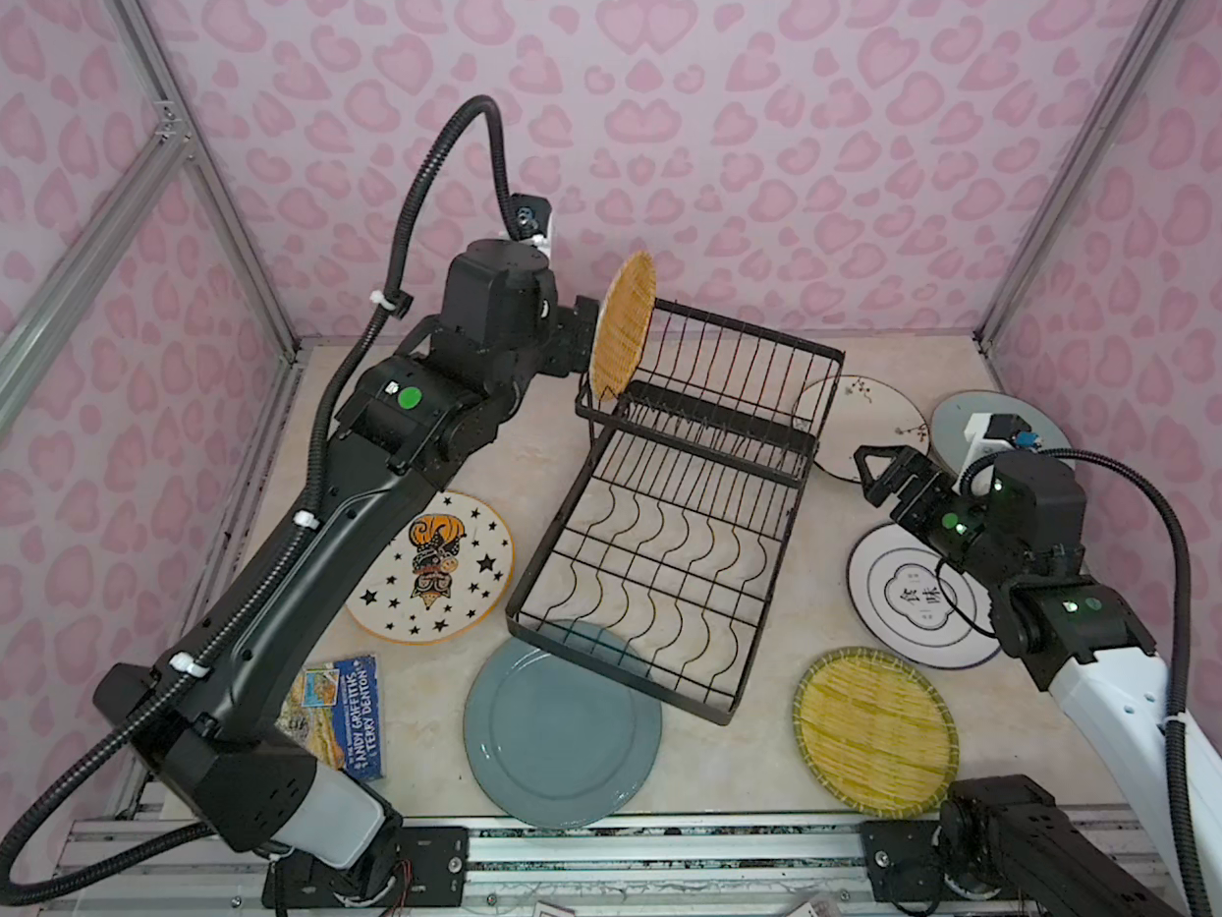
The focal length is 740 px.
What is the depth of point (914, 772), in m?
0.80
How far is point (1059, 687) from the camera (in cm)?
53.2
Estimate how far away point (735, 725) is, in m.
0.83
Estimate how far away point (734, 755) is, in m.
0.82
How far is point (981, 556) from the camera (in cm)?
63.2
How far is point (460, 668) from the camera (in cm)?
88.9
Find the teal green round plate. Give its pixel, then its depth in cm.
(581, 751), 81.4 cm
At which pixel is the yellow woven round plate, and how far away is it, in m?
(878, 734), 0.823 m
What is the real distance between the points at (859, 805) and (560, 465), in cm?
55.7
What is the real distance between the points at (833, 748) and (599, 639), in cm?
28.5
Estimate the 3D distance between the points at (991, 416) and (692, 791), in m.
0.51
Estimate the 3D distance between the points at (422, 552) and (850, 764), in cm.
56.8
